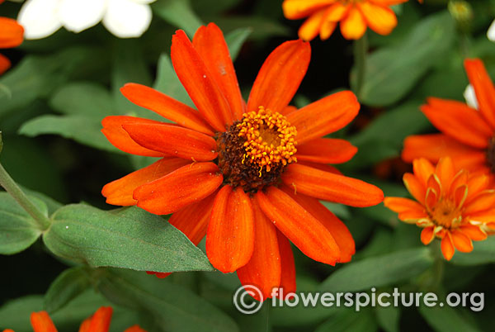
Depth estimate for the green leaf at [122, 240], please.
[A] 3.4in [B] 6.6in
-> [B] 6.6in
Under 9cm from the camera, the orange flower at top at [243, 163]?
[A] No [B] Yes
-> [A] No
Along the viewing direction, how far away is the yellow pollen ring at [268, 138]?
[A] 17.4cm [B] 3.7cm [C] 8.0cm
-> [A] 17.4cm
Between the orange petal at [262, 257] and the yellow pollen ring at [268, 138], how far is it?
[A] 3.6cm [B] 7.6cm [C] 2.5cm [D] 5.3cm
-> [C] 2.5cm
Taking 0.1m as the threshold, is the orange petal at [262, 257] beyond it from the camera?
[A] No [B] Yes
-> [B] Yes
